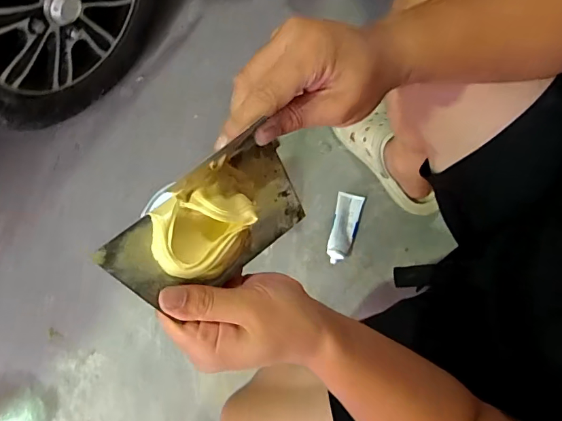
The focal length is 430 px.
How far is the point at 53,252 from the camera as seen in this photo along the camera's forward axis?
0.810m

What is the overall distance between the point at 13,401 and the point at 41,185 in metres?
0.421

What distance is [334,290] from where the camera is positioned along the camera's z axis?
2.697 ft

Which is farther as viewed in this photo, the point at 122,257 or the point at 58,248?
the point at 58,248

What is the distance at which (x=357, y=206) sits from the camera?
2.806 ft

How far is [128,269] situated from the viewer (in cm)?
26.7

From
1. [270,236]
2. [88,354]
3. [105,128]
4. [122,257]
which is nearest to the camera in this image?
[122,257]

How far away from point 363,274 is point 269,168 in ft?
1.941

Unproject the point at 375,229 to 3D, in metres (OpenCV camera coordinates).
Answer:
(0.181, 0.037, 0.837)

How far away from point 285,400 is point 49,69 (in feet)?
2.206

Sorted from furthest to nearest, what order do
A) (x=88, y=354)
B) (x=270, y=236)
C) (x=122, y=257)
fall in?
(x=88, y=354) → (x=270, y=236) → (x=122, y=257)

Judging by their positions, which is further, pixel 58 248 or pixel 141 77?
pixel 141 77

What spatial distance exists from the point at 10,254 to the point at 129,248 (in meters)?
0.686

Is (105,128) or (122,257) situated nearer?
(122,257)

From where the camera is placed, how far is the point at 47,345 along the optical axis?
808 mm

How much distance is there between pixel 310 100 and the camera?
29.8cm

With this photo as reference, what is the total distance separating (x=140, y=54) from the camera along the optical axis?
0.886 metres

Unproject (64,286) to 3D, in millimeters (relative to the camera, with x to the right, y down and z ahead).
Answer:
(-411, 145, 814)

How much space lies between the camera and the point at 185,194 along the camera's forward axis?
0.281 metres

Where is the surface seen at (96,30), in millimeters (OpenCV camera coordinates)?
(-332, -324, 770)

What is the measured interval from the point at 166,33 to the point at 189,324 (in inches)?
30.41

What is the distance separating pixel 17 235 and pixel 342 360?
31.56 inches

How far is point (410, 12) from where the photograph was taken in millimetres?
349
